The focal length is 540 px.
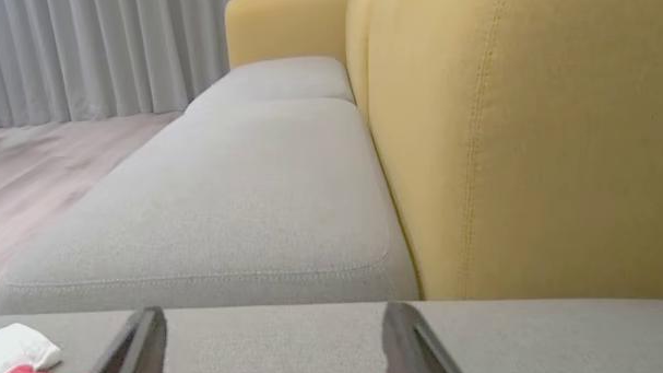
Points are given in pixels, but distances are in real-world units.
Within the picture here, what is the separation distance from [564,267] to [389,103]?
21.86 inches

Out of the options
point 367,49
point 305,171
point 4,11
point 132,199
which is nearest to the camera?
point 132,199

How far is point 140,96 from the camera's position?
3841 mm

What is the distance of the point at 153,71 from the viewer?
12.417ft

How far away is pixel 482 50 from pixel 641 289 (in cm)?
29.2

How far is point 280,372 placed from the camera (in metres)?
0.370

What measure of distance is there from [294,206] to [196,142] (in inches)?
18.10

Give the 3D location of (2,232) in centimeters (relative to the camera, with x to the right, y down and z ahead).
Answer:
(-115.6, 14.9, 177.0)

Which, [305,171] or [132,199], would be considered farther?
[305,171]

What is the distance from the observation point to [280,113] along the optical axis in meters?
1.407

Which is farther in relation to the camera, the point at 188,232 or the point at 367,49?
the point at 367,49

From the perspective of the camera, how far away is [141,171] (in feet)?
3.199

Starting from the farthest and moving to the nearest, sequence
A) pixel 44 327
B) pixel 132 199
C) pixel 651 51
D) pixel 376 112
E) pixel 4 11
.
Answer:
pixel 4 11 → pixel 376 112 → pixel 132 199 → pixel 651 51 → pixel 44 327

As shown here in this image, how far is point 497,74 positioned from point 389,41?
0.596 meters

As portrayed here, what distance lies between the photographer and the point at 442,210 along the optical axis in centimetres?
61.6

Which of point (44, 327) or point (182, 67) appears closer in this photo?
point (44, 327)

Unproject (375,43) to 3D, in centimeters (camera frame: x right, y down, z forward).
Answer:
(9.8, -33.4, 137.3)

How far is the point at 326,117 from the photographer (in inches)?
53.39

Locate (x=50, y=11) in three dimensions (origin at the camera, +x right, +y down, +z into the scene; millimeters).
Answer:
(-1899, -1187, 3656)

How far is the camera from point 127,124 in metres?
3.533

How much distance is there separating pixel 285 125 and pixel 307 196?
0.469 metres

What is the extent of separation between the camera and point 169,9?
3.688 m

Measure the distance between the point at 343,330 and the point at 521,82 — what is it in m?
0.276
